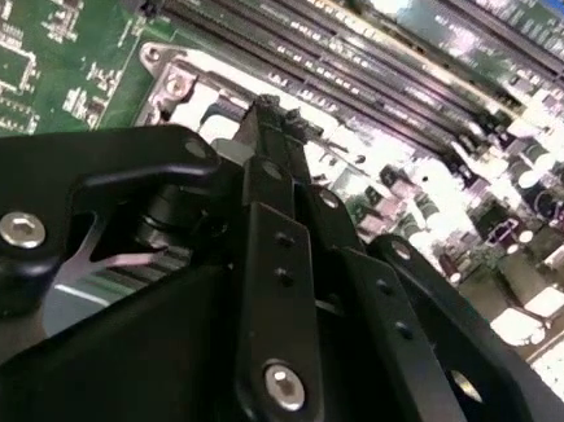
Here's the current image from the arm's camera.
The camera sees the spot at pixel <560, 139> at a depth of 22 cm.
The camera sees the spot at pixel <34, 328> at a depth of 7 cm.
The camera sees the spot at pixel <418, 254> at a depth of 13 cm.
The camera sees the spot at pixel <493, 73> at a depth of 20 cm.
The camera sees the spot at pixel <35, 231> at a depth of 7 cm.
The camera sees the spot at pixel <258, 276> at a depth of 8 cm.
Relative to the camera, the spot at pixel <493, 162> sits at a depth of 20 cm.
